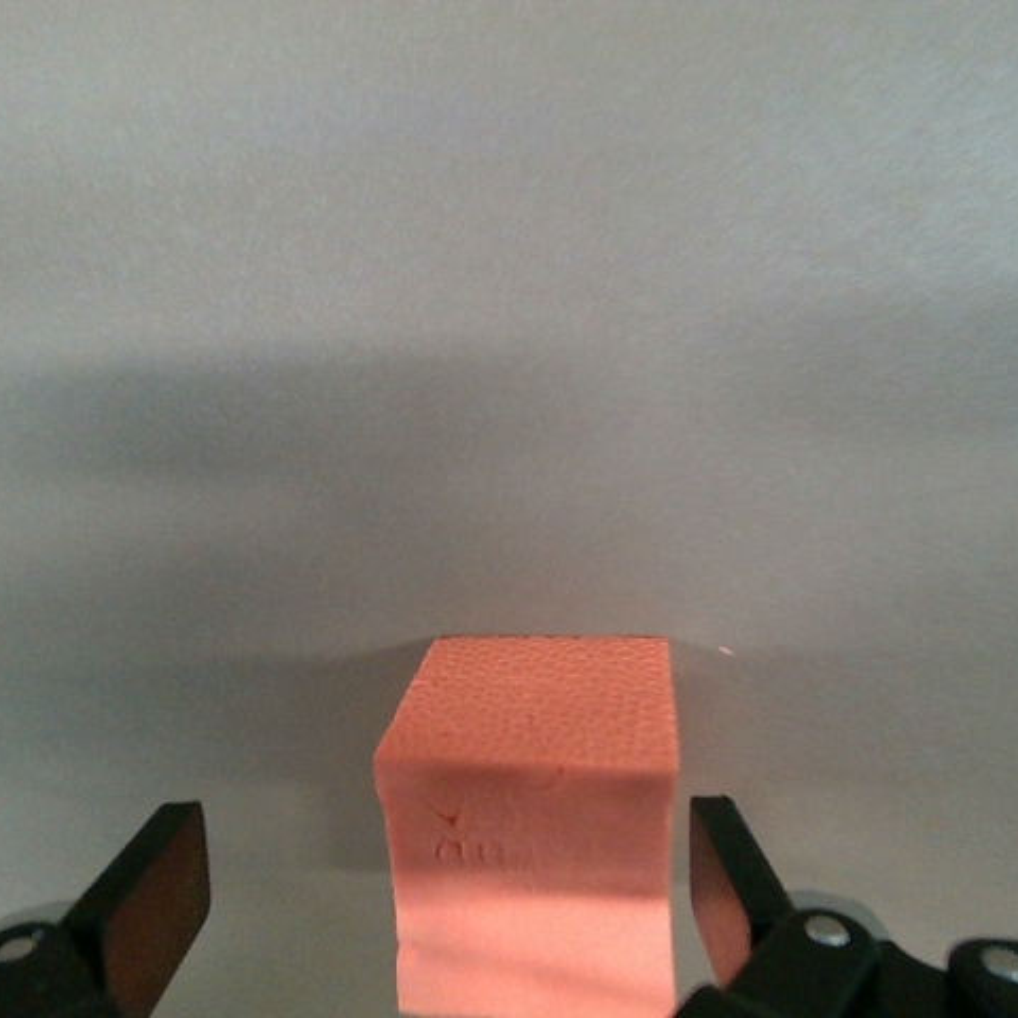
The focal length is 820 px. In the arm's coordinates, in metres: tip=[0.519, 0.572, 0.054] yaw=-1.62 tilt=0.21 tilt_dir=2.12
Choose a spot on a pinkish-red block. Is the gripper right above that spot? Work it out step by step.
Pinkish-red block: at (529, 747)
Going straight down, the gripper lands at: (449, 811)
Gap right in the picture: about 0.016 m
Gap up in the picture: about 0.017 m
Picture right, in the arm's axes = (cos(yaw), sin(yaw)) = (cos(-1.62), sin(-1.62)) = (-0.049, -0.999)
Picture up, in the arm's axes = (-sin(yaw), cos(yaw)) = (0.999, -0.049)
Move = gap right * picture right + gap up * picture up = 0.016 * (-0.049, -0.999) + 0.017 * (0.999, -0.049) = (0.016, -0.017) m
Goal = tip + move = (0.519, 0.572) + (0.016, -0.017) = (0.535, 0.555) m
Distance to move = sqrt(0.016^2 + (-0.017)^2) = 0.023 m
Lined up (within 0.02 m)? 0.023 >= 0.02, so no
